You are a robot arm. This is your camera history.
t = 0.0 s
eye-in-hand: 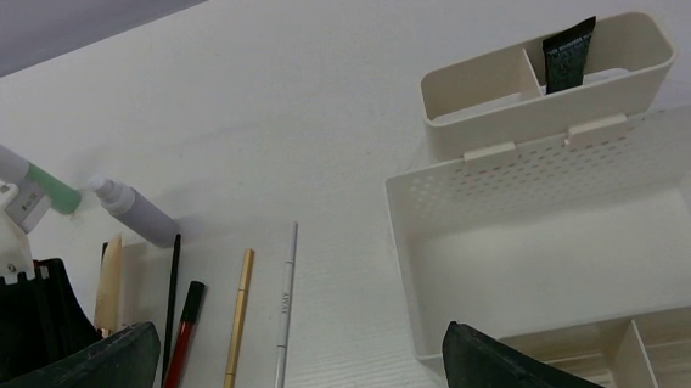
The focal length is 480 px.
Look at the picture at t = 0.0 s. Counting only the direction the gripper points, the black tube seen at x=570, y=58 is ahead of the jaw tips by 18.3 centimetres.
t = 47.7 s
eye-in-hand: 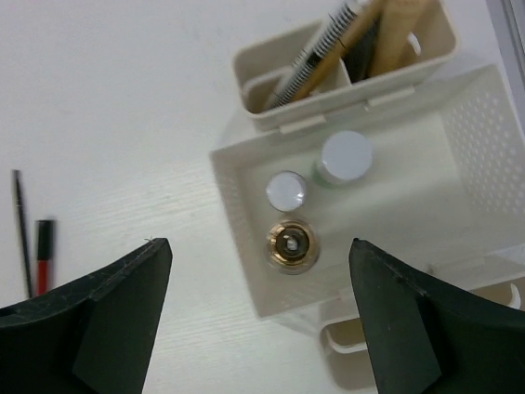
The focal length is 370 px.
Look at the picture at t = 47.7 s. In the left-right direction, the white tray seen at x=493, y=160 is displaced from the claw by 17.2 centimetres to the right.
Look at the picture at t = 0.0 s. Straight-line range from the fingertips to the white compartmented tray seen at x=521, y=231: 27.9 centimetres.
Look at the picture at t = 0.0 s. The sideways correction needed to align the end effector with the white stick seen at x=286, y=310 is 1.0 centimetres to the left.
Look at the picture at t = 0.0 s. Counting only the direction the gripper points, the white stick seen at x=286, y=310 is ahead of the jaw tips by 15.6 centimetres.
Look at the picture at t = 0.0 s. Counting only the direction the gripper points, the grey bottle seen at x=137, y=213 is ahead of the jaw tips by 22.8 centimetres.
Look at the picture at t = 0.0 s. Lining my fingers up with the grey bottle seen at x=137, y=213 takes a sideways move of 14.2 centimetres to the left.
